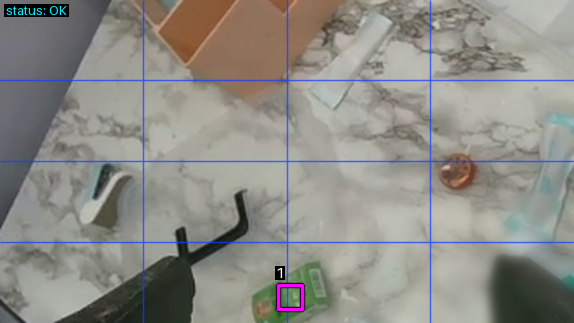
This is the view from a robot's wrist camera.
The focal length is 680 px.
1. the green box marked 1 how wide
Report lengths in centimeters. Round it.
4 centimeters.
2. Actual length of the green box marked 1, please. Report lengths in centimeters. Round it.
6 centimeters.
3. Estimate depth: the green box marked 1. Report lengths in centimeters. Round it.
50 centimeters.
